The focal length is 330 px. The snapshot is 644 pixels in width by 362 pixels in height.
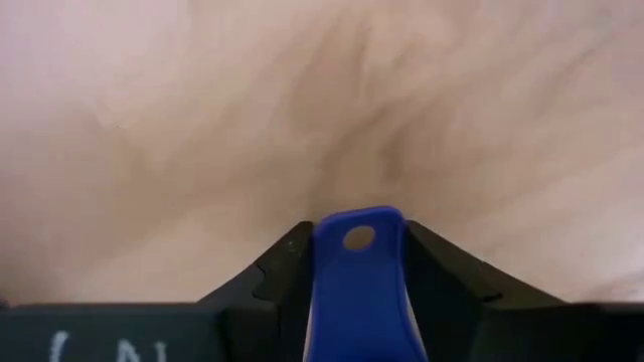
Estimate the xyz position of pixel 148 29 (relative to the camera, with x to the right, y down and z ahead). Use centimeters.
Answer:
(-4.9, -4.3, 9.1)

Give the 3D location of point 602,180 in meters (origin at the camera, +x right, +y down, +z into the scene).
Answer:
(0.090, -0.001, 0.105)

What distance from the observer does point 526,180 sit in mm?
104

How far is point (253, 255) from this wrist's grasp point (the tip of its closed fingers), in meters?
0.04

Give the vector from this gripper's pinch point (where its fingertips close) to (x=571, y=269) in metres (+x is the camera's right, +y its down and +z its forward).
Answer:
(0.077, 0.011, 0.004)

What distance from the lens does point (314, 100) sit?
97 mm

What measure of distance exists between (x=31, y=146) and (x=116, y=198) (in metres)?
0.03

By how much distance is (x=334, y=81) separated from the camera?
0.10 m

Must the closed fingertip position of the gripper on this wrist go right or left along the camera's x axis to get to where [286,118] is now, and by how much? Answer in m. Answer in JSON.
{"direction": "left", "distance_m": 0.022}

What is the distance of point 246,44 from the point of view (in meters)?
0.09

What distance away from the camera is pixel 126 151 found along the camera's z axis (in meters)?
0.10

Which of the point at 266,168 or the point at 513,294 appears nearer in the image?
the point at 513,294

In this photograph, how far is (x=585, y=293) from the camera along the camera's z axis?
0.383ft

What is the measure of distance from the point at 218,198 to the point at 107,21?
5.9 centimetres

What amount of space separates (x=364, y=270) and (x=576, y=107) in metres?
0.08

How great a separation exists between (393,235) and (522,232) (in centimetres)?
4.4

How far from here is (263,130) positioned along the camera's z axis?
0.324 feet

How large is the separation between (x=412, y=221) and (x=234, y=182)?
0.06 metres

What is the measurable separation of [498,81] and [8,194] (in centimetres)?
15.7

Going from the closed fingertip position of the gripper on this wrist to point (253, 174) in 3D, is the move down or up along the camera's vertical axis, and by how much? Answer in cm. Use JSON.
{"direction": "up", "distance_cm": 2.2}

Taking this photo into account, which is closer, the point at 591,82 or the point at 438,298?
the point at 438,298

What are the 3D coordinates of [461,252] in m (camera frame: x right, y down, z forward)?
(0.034, 0.017, 0.081)

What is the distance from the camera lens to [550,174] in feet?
0.34

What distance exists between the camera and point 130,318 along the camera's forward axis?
3.5 centimetres
